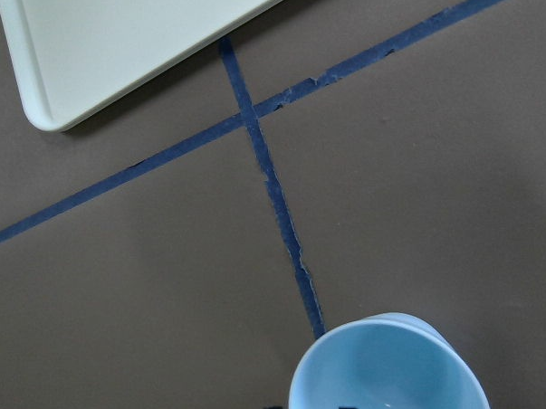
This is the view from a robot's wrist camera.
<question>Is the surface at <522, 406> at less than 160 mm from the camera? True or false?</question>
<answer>False.</answer>
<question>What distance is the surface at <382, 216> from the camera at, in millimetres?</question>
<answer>247</answer>
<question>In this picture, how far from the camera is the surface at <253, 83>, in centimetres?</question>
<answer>28.3</answer>
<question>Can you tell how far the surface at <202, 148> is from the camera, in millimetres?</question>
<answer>294</answer>
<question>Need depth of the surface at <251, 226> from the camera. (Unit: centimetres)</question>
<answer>27.6</answer>
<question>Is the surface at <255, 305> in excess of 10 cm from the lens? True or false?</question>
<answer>True.</answer>
